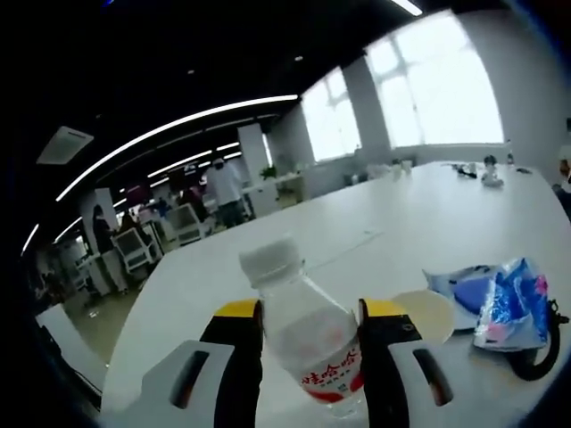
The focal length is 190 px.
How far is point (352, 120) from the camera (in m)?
2.995
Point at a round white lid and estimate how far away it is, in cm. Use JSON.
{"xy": [274, 260], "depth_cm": 9.6}
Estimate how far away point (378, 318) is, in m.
0.078
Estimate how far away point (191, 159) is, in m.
4.689
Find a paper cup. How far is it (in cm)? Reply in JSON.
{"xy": [429, 309], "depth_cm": 12.6}
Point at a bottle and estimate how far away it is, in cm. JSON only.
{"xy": [310, 330], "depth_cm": 8.5}
